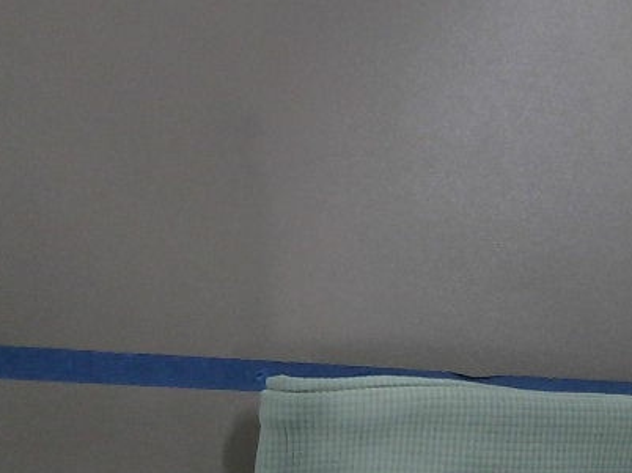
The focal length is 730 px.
Input: What is the distance between the camera and pixel (16, 52)? Roughly is fine. Reply in plain English.
Output: I'd estimate 256 mm.
Input: does the camera sit more than 100 mm from pixel (529, 464)
Output: Yes
Input: Looking at this photo, what's the depth of pixel (228, 112)? Roughly is fine. Reply in plain English.
Output: Pixel (228, 112) sits about 260 mm away.
Input: What is the distance between the camera and pixel (7, 58)? Roughly is fine. Reply in plain English.
Output: It's about 255 mm away.
Input: Report the point-to-point distance between pixel (7, 58) and pixel (529, 464). Roughly is fine. Reply in plain English.
Output: I'd say 218 mm.
